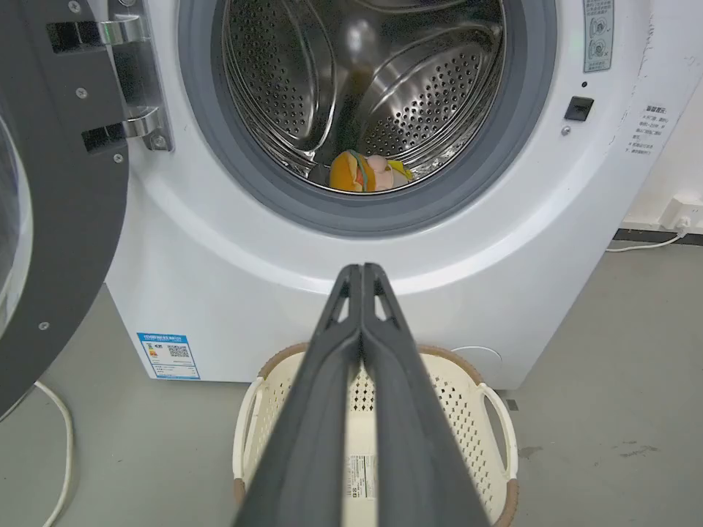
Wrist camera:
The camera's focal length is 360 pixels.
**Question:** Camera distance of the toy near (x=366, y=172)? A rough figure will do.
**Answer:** Approx. 582 millimeters

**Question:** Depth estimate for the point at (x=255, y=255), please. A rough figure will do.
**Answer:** Approx. 448 millimeters

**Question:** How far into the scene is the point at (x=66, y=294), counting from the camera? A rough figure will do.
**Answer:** Approx. 317 millimeters

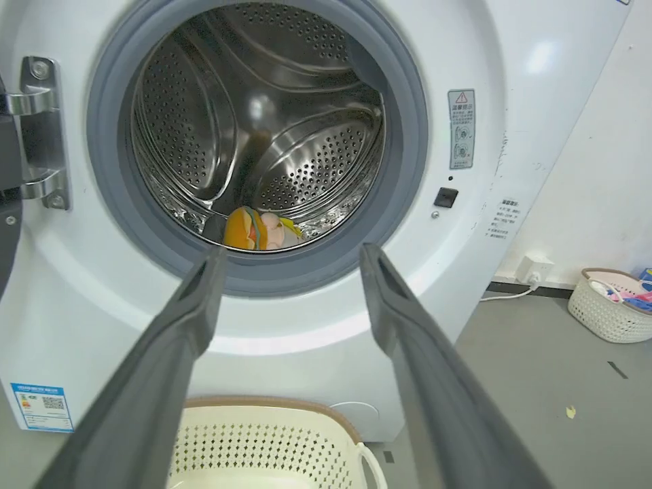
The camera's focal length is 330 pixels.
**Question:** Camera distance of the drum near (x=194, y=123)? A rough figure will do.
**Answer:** Approx. 652 millimeters

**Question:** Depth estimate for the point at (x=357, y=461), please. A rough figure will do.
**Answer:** Approx. 449 millimeters

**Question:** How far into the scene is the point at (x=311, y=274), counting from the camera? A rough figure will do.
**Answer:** Approx. 411 millimeters

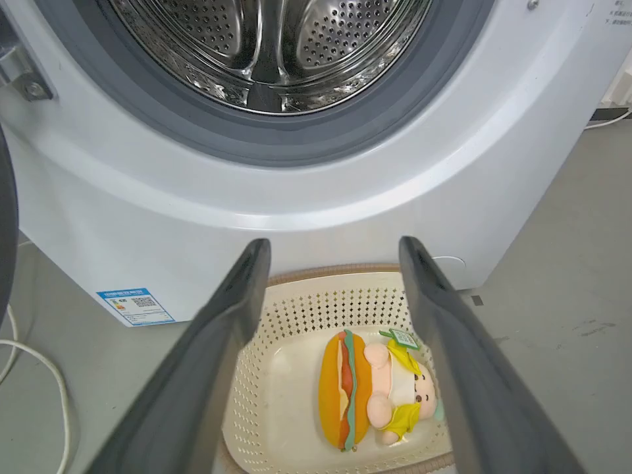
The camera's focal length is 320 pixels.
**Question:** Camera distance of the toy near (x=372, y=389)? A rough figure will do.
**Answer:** Approx. 417 millimeters

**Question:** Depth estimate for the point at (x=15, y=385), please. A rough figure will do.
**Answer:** Approx. 534 millimeters

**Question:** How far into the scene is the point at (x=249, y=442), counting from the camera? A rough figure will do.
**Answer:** Approx. 412 millimeters

